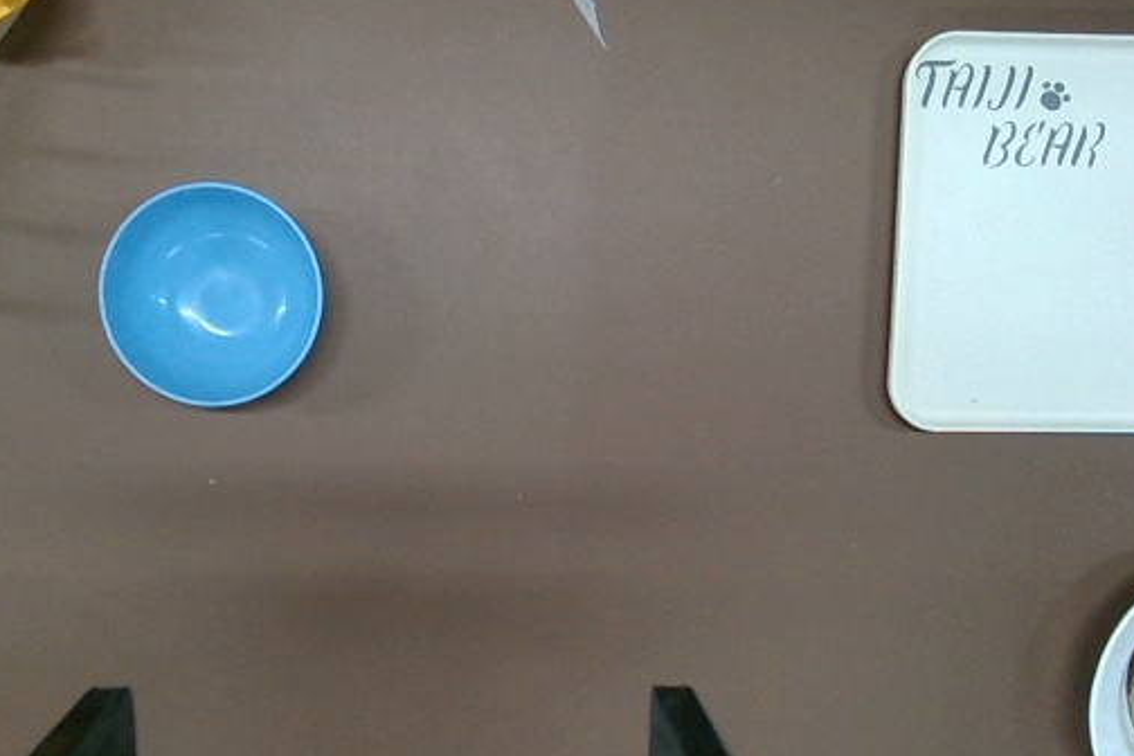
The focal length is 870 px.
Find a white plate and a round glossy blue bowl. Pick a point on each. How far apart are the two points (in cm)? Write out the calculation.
White plate: pixel (1031, 154), depth ≈ 58.0 cm
Round glossy blue bowl: pixel (210, 277), depth ≈ 56.0 cm
Difference in the image plane ≈ 55.1 cm
Depth difference = 58.0 - 56.0 = 2.0 cm
Distance = sqrt(difference in the image plane^2 + depth difference^2) = sqrt(55.1^2 + 2.0^2) = 55.1 cm
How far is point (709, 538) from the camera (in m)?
0.596
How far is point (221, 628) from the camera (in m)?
0.592
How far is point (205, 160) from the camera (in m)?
0.569
